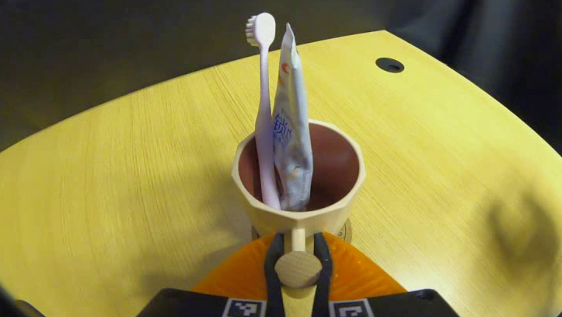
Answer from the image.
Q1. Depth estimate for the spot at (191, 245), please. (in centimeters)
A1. 20.6cm.

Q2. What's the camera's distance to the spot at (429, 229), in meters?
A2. 0.211m.

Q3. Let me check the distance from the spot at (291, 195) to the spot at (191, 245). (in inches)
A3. 4.9in.

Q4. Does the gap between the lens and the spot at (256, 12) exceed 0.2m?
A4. Yes.

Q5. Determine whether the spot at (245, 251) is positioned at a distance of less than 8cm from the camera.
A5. No.

